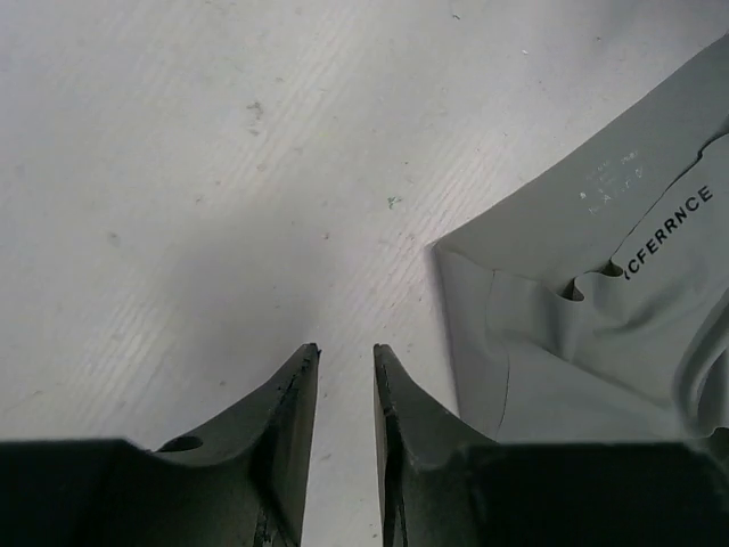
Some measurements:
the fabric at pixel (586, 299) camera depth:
22.9 cm
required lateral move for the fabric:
Right
